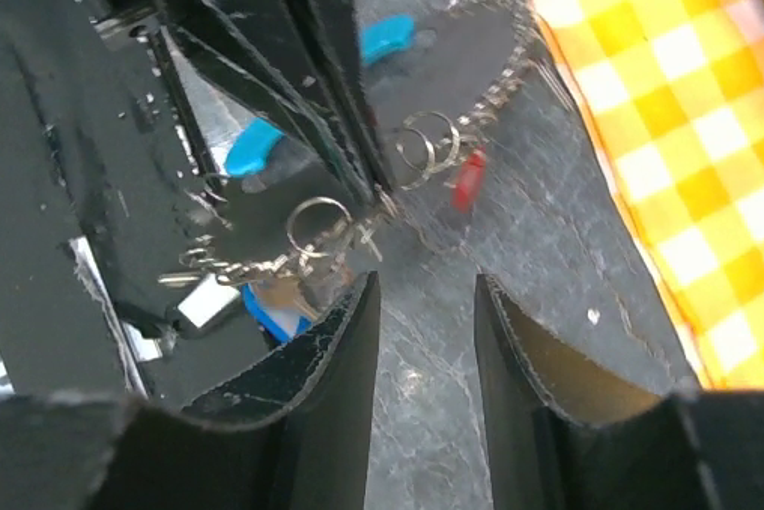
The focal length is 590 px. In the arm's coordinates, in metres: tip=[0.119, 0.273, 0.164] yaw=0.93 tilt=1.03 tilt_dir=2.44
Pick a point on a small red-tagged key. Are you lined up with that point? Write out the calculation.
Small red-tagged key: pixel (469, 179)
Where the gripper would land if it went straight down: (400, 291)
Error right in the image ≈ 0.036 m
Error up in the image ≈ 0.057 m
Image right, in the arm's axes = (cos(yaw), sin(yaw)) = (cos(0.93), sin(0.93)) = (0.598, 0.802)
Image up, in the arm's axes = (-sin(yaw), cos(yaw)) = (-0.802, 0.598)
Move = error right · image right + error up · image up = 0.036 · (0.598, 0.802) + 0.057 · (-0.802, 0.598) = (-0.024, 0.063) m
New position = tip + move = (0.119, 0.273) + (-0.024, 0.063) = (0.095, 0.336) m
Length of the move = √((-0.024)² + 0.063²) = 0.067 m
Lined up (within 0.02 m)? 0.067 ≥ 0.02, so no
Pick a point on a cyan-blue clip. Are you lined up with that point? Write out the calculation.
Cyan-blue clip: pixel (388, 36)
Where the gripper would land if it went straight down: (400, 291)
Error right in the image ≈ -0.007 m
Error up in the image ≈ 0.122 m
Image right, in the arm's axes = (cos(yaw), sin(yaw)) = (cos(0.93), sin(0.93)) = (0.598, 0.802)
Image up, in the arm's axes = (-sin(yaw), cos(yaw)) = (-0.802, 0.598)
Move = error right · image right + error up · image up = -0.007 · (0.598, 0.802) + 0.122 · (-0.802, 0.598) = (-0.102, 0.067) m
New position = tip + move = (0.119, 0.273) + (-0.102, 0.067) = (0.017, 0.340) m
Length of the move = √((-0.102)² + 0.067²) = 0.122 m
Lined up (within 0.02 m)? 0.122 ≥ 0.02, so no
